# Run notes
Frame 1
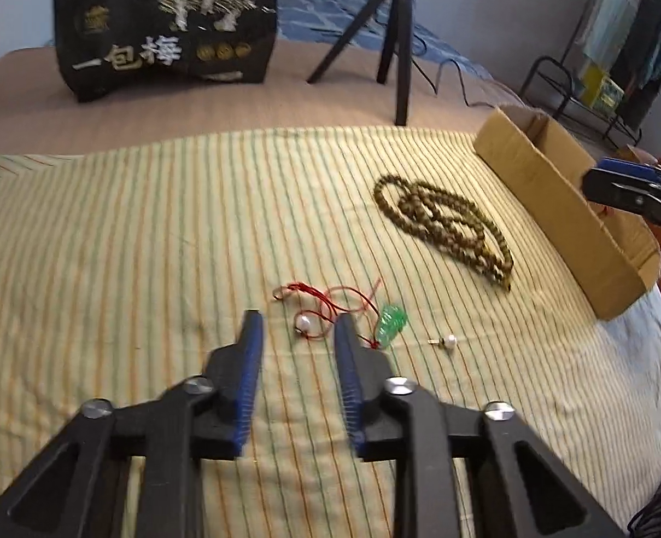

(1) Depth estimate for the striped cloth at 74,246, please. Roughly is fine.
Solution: ~163 mm.
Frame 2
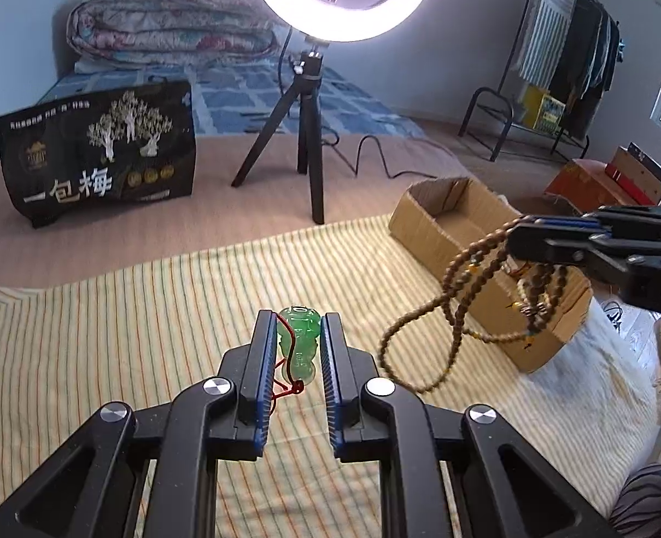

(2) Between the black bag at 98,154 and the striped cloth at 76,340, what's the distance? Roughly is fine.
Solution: ~196 mm.
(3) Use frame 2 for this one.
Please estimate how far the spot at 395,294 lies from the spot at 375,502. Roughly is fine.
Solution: ~209 mm.
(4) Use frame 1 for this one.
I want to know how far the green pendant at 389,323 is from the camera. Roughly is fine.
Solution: ~198 mm.
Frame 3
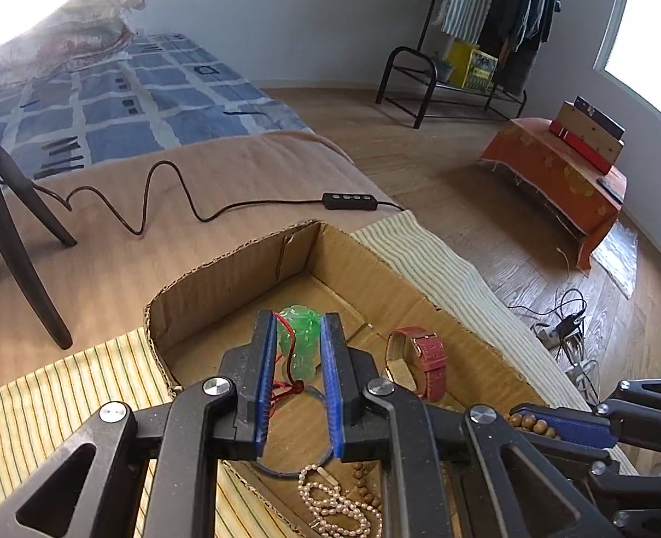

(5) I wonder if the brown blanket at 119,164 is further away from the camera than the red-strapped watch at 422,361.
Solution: Yep.
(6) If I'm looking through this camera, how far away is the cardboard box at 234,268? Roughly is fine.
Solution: ~231 mm.
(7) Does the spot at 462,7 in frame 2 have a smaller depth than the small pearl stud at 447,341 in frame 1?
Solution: Nope.
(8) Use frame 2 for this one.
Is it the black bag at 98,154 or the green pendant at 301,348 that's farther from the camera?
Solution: The black bag.
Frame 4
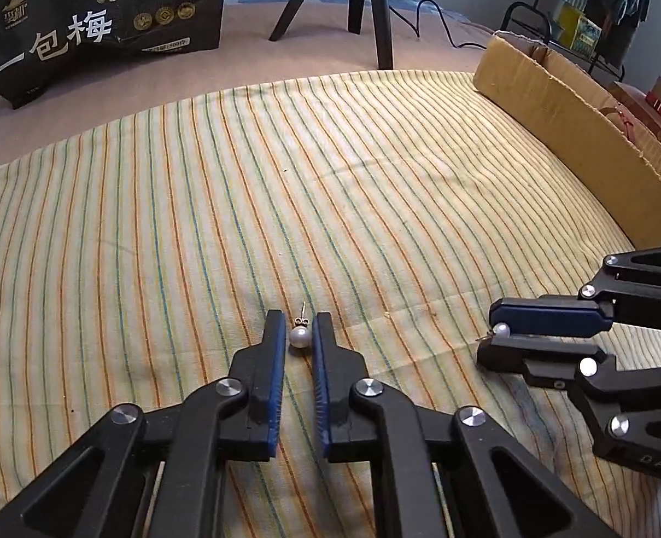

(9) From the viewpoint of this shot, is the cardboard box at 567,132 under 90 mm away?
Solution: Nope.
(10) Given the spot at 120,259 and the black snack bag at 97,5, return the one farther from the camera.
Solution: The black snack bag at 97,5.
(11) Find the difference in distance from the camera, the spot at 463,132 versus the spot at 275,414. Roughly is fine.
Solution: ~148 mm.
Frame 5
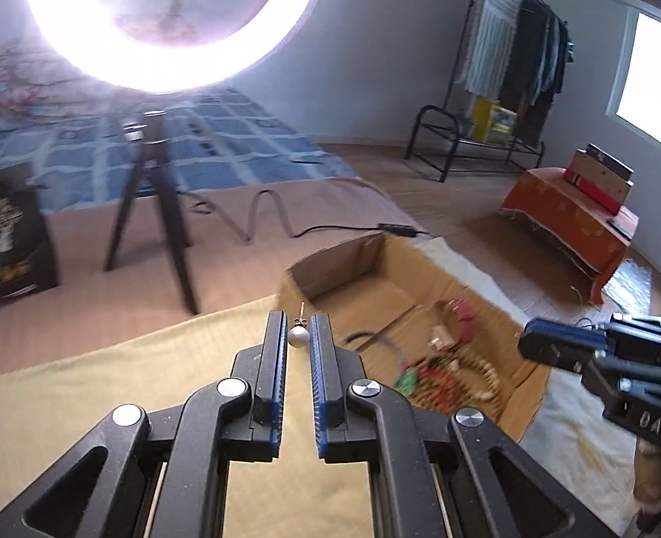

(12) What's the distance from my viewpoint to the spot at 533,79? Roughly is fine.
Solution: ~1635 mm.
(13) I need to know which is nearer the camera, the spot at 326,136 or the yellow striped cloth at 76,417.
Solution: The yellow striped cloth at 76,417.
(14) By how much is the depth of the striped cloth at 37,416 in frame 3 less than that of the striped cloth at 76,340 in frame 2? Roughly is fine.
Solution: 63 mm.
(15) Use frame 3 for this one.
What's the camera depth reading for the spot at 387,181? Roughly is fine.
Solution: ~1148 mm.
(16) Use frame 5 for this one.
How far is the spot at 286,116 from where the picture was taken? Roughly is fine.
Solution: ~1660 mm.
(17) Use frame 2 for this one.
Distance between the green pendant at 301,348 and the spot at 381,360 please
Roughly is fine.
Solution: ~184 mm.
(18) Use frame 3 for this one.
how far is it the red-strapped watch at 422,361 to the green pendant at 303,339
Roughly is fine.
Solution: ~124 mm.
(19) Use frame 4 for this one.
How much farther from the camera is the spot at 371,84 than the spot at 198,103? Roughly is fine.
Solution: ~48 mm.
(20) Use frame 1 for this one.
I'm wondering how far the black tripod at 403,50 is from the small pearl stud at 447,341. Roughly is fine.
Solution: ~297 mm.
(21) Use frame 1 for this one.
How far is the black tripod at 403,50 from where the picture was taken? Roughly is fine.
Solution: ~302 mm.
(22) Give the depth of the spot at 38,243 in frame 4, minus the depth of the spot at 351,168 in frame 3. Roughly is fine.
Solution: -385 mm.
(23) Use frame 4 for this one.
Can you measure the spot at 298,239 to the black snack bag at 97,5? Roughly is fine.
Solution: ~253 mm.
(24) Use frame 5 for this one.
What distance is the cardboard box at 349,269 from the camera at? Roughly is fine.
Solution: ~398 mm.
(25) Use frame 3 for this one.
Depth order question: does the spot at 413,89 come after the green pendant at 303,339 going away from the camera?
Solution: Yep.
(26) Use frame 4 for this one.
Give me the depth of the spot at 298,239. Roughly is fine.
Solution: ~146 mm.
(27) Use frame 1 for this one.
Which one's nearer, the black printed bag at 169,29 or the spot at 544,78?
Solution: The black printed bag at 169,29.
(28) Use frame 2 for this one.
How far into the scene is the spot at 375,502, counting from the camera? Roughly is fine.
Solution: ~201 mm.
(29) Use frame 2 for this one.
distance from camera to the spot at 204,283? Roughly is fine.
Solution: ~300 mm.
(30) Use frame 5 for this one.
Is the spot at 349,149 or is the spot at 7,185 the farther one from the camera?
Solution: The spot at 349,149.
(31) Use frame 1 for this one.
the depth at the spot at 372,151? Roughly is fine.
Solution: ~294 mm.
